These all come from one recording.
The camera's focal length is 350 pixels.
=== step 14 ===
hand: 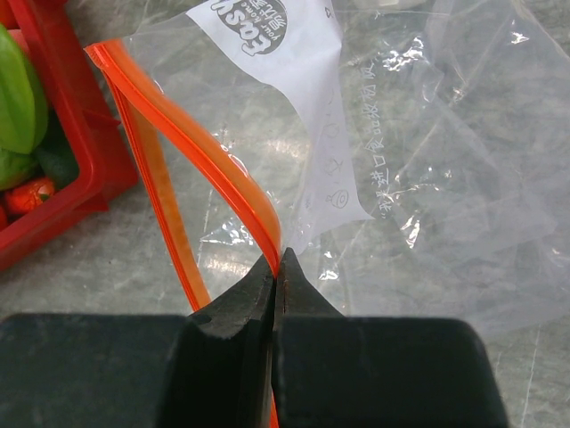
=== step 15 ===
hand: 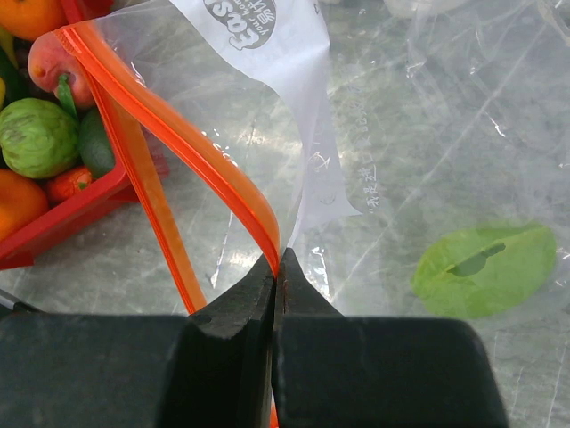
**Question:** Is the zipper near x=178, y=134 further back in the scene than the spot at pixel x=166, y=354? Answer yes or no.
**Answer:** yes

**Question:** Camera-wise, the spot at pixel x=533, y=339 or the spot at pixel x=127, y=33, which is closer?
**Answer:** spot at pixel x=533, y=339

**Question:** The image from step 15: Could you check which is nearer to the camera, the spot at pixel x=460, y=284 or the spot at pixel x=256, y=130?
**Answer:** spot at pixel x=460, y=284

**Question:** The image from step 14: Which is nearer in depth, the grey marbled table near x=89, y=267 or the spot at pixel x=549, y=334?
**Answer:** spot at pixel x=549, y=334

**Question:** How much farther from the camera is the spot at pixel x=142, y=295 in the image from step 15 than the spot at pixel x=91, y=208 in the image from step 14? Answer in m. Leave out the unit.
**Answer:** 0.053

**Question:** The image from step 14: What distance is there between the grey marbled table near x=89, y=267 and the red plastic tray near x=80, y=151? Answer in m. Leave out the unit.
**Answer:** 0.150

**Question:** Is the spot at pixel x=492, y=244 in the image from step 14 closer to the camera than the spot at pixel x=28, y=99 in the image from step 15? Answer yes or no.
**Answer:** yes

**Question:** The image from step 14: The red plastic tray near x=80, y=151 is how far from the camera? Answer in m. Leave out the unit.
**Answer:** 0.267

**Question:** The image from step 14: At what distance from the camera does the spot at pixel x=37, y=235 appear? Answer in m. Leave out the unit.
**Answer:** 0.336

